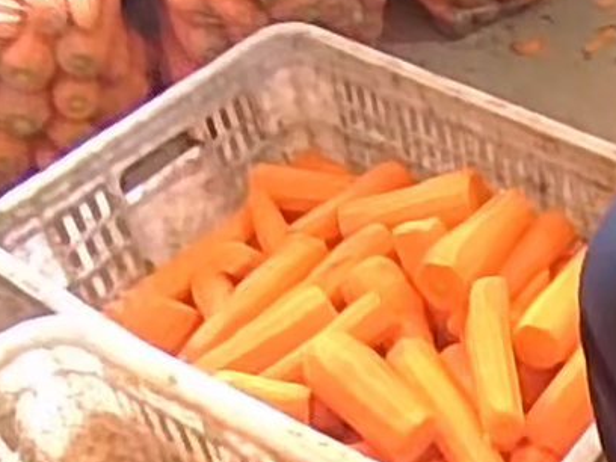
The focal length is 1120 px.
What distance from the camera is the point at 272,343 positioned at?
2.885ft

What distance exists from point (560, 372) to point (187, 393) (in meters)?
0.266

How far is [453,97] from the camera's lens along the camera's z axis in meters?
0.929

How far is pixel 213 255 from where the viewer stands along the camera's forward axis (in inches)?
39.80

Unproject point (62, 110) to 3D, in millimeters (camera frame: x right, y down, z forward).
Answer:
(-264, -135, 1341)

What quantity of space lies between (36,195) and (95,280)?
0.097 metres

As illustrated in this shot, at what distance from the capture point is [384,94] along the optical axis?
40.05 inches

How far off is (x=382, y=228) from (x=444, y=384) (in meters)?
0.181

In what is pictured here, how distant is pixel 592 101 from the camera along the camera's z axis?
4.382 ft

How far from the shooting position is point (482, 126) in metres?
0.924

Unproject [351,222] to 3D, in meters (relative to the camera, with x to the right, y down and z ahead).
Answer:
(0.039, -0.007, 0.988)

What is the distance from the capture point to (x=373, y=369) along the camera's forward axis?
0.794 meters

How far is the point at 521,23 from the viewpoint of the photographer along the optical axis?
1469 mm

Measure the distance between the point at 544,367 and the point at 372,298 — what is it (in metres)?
0.142

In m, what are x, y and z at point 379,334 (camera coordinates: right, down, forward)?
(0.055, 0.078, 0.854)

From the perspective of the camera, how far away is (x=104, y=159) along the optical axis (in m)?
0.992

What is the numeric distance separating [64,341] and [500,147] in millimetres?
379
